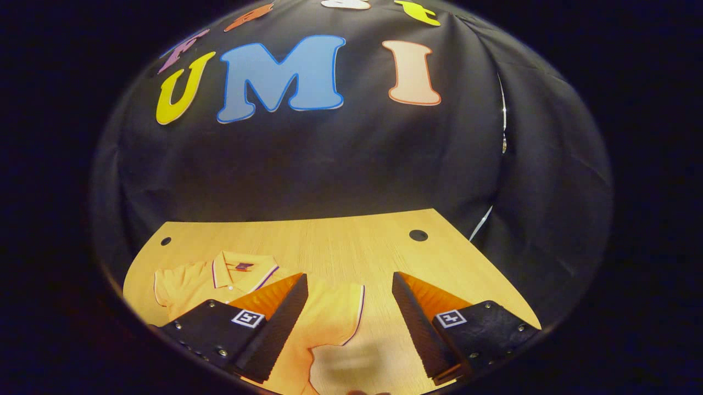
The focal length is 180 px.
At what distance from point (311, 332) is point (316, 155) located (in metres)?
0.47

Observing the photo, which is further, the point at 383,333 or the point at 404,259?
the point at 404,259

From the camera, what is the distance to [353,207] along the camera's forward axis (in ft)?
1.88

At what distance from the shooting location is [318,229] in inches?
18.55

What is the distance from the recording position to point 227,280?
24.6 centimetres

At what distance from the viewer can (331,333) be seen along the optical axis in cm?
19.0

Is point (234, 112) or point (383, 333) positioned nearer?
point (383, 333)

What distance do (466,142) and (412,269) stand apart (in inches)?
19.95

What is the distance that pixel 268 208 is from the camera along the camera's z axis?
0.53 metres

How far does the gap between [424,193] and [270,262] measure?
523 mm

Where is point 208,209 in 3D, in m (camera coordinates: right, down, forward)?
(-0.541, 0.032, 0.501)

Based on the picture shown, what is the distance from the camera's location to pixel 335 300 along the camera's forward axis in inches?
10.03

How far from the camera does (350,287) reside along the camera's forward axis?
0.29m

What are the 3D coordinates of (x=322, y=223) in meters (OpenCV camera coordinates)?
(-0.089, 0.070, 0.507)

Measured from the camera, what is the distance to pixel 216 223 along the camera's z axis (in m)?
0.46

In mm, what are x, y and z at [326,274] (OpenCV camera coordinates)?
(-51, 162, 316)

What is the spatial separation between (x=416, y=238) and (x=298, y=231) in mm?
313

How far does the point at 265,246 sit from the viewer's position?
39.0cm

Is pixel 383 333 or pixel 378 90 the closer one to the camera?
pixel 383 333

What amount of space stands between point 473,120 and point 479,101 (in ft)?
0.34

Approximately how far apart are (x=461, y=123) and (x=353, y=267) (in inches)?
23.35

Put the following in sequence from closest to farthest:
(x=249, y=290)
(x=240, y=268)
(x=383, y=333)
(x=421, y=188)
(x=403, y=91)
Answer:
(x=383, y=333)
(x=249, y=290)
(x=240, y=268)
(x=403, y=91)
(x=421, y=188)

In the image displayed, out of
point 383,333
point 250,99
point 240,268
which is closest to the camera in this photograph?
point 383,333
